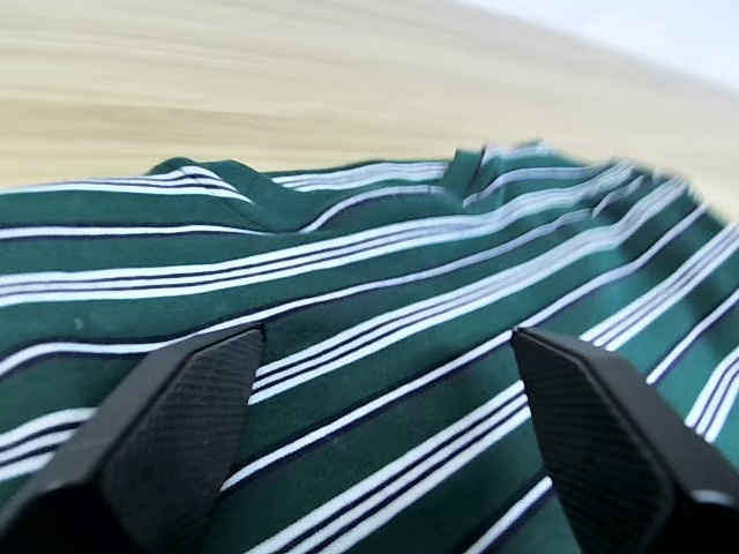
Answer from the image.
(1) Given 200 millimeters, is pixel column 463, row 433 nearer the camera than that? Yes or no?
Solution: yes
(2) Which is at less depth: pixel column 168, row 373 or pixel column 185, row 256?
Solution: It's pixel column 168, row 373.
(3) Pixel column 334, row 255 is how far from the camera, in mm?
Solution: That's 130 millimeters.
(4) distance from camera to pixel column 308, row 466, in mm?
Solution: Looks like 90 millimeters.
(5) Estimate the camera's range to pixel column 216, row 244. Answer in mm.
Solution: 119 millimeters, roughly.
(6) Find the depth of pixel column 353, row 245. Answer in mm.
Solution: I'd say 136 millimeters.
